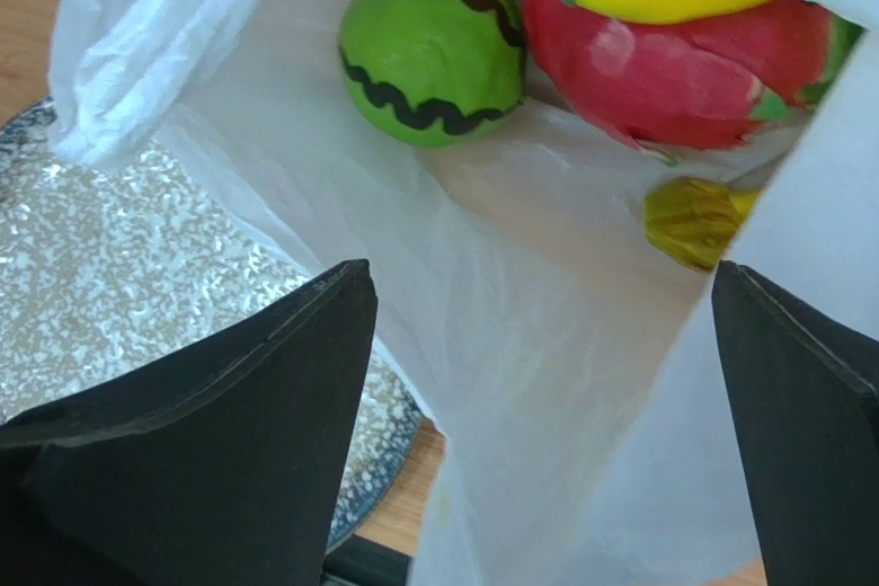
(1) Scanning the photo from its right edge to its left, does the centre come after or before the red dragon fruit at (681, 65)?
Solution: after
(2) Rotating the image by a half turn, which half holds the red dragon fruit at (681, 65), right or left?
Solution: left
